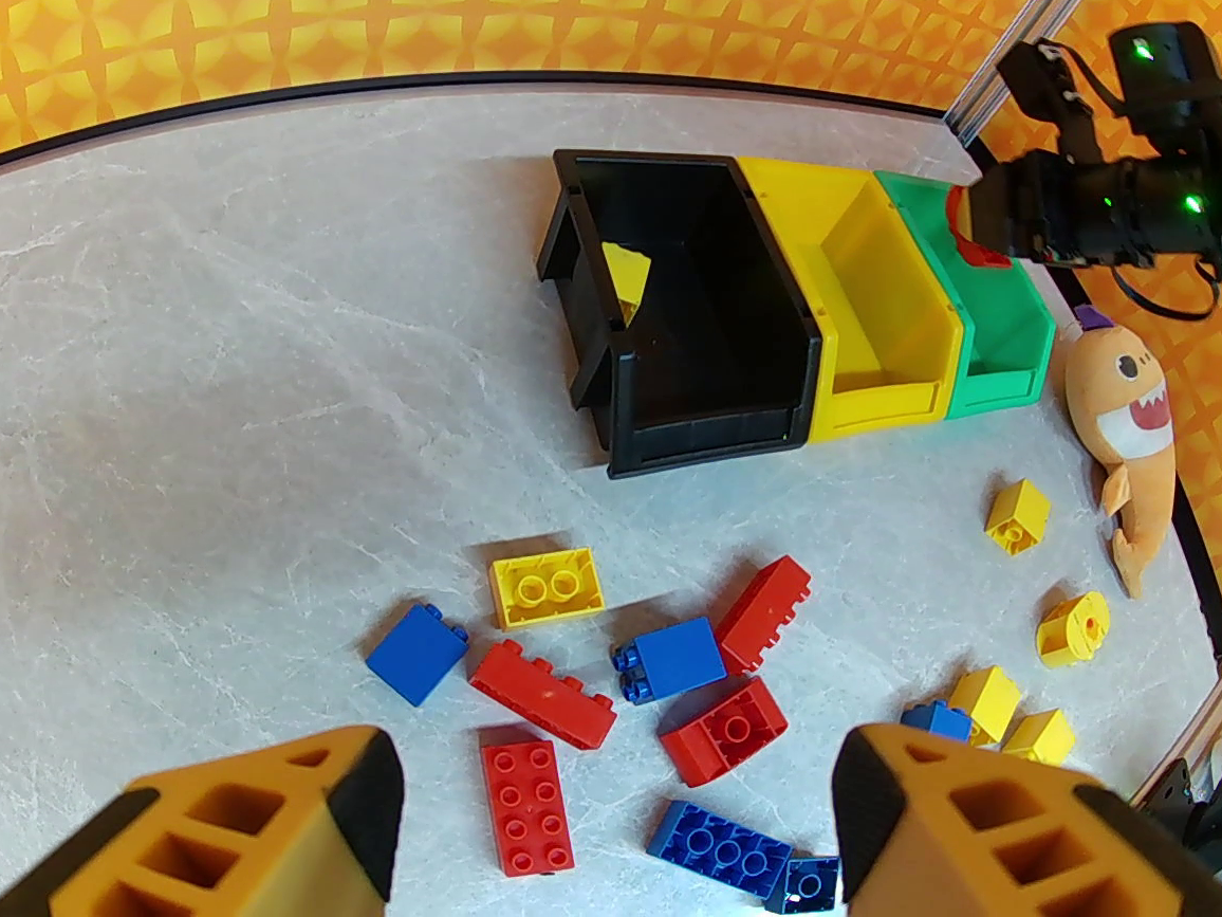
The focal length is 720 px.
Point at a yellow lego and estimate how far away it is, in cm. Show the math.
Position in the image: (554, 584)
Opposite edges: (539, 555), (552, 618)
Apparent span = √((552 - 539)² + (618 - 555)²) = 64 px
True span ≈ 3.2 cm
Distance = focal length × true span / apparent span = 720 × 3.2 / 64 = 36.0 cm
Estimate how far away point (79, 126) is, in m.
0.403
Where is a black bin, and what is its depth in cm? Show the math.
Position in the image: (709, 377)
Opposite edges: (566, 317), (793, 279)
Apparent span = √((793 - 566)² + (317 - 279)²) = 230 px
True span ≈ 13.0 cm
Distance = focal length × true span / apparent span = 720 × 13.0 / 230 = 40.7 cm
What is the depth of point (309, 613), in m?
0.307
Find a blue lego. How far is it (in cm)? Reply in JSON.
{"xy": [422, 647], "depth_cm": 30.1}
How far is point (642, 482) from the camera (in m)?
0.388
